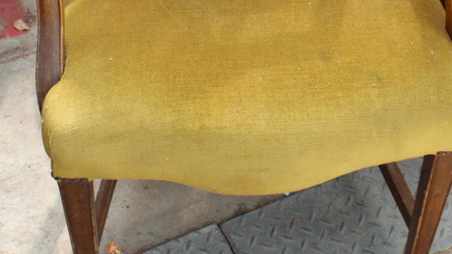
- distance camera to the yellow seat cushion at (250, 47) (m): 1.64
